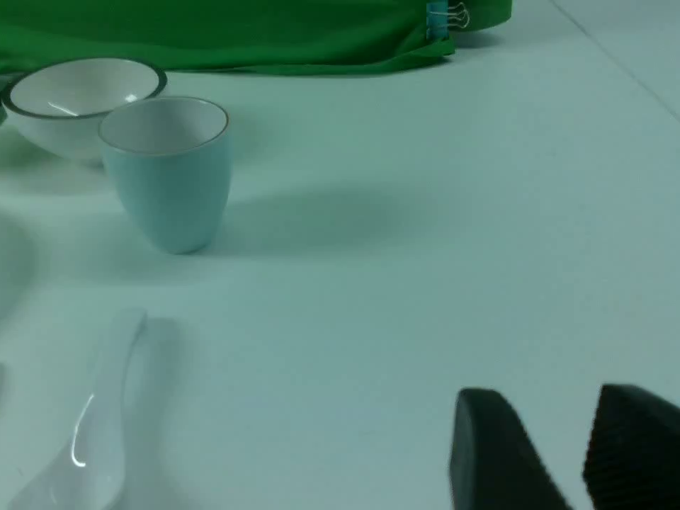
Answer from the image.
Point to the small black-rimmed bowl, then give the depth in inches. Answer: (78, 103), 18.2 inches
Depth estimate for the pale blue cup, please. [inches] Answer: 13.5
please estimate depth for the plain white spoon
[inches] Answer: 10.9
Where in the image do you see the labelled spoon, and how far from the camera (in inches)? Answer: Labelled spoon not visible.
